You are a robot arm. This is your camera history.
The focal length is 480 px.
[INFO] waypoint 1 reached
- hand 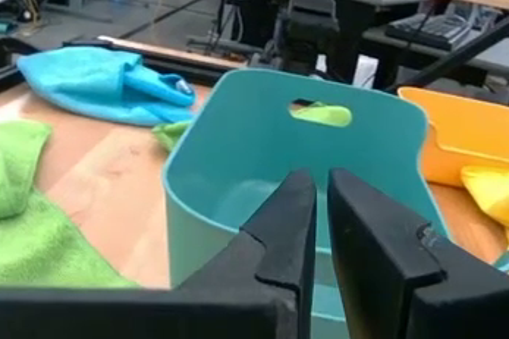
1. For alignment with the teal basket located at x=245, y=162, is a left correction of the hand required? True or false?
True.
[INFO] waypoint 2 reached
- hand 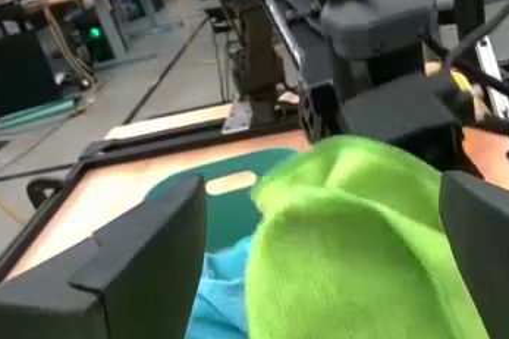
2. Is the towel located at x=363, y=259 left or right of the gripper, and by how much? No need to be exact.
Right 22 mm.
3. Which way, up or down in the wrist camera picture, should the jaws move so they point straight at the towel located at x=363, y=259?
Down.
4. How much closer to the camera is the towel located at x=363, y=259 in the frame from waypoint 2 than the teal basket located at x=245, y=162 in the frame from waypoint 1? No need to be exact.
288 mm.
